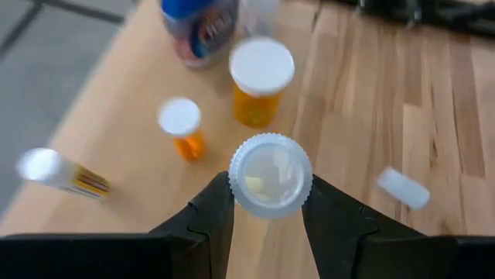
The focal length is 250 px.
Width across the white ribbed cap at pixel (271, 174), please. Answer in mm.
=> 31mm
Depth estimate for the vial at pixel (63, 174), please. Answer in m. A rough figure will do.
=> 0.14m
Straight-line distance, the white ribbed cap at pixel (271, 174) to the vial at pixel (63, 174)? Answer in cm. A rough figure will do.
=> 13cm
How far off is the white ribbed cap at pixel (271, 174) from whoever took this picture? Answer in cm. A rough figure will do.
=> 9cm
